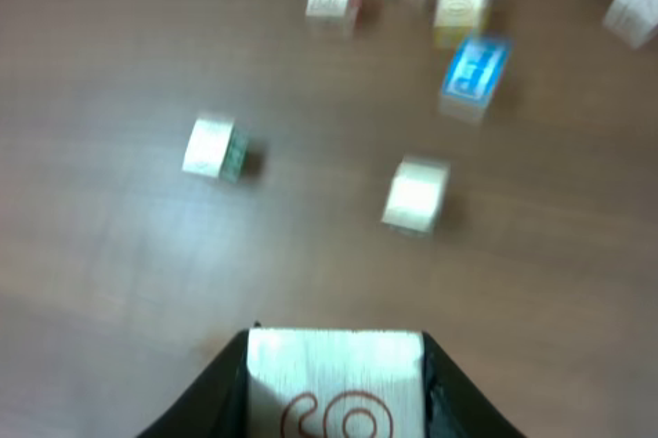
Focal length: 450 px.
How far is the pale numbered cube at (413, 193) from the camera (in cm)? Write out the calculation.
True span ≈ 3.2 cm
Endpoints: (390, 188), (442, 201)
Apparent span = √((442 − 390)² + (201 − 188)²) = 54 px
Depth = focal length × true span ÷ apparent span = 450 × 3.2 ÷ 54 = 26.7 cm
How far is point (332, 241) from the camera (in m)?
0.309
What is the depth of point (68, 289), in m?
0.346
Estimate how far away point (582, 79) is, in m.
0.298
